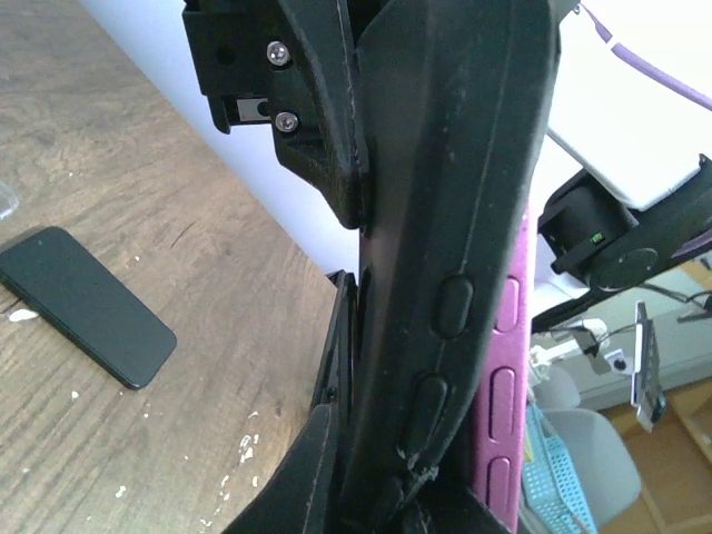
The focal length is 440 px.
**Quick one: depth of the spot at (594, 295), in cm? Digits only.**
38.7

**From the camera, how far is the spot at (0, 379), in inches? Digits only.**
11.3

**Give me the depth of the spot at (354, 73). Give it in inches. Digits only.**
3.6

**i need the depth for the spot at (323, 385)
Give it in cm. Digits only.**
57.4

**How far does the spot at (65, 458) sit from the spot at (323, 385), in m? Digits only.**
0.320

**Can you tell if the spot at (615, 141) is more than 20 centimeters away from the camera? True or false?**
true

